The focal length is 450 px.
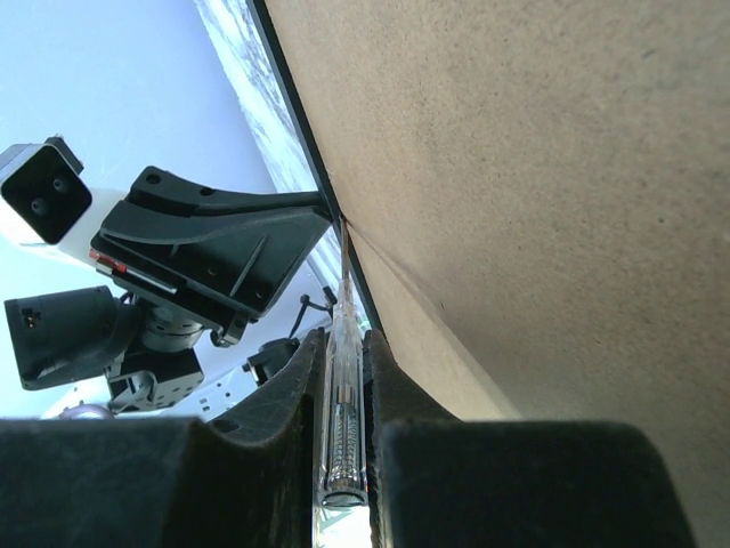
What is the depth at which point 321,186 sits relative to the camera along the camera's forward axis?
0.677 feet

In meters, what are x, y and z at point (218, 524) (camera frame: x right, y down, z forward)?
(-0.015, 0.024, 0.044)

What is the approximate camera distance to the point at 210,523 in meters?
0.041

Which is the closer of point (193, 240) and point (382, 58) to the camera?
point (382, 58)

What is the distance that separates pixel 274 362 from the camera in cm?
58.5

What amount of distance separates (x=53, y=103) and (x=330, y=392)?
645 mm

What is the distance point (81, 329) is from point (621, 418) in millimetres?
310

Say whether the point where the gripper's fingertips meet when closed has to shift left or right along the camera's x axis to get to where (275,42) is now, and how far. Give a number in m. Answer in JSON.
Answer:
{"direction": "left", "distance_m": 0.029}

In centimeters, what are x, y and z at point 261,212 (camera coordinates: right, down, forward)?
(-5.5, -3.3, 23.0)

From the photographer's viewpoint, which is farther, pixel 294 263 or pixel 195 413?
pixel 195 413

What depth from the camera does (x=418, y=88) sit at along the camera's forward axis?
83 millimetres

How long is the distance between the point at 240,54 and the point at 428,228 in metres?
0.335

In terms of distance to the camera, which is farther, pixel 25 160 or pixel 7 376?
pixel 7 376

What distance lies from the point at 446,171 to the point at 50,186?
243 mm

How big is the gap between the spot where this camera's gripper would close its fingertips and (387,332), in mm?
116

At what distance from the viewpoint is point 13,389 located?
73.8cm

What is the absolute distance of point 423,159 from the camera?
0.097 m

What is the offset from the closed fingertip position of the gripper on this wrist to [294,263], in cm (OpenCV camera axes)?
(-3.4, -2.7, 9.2)

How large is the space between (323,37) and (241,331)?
18.3cm

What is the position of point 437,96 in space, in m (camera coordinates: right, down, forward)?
(0.012, -0.032, 0.078)

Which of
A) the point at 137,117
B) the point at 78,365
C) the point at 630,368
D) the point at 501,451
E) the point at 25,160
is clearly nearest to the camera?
the point at 501,451

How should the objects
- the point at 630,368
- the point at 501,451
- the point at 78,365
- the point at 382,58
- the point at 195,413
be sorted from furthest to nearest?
the point at 195,413, the point at 78,365, the point at 382,58, the point at 630,368, the point at 501,451

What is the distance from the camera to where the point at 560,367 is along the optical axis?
8.6 cm

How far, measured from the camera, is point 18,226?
23.4cm

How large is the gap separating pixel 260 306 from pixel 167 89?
484 mm

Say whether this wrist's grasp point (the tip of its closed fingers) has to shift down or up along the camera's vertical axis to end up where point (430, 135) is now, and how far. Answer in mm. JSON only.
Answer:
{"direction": "up", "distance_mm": 47}

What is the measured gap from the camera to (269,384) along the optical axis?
0.310ft
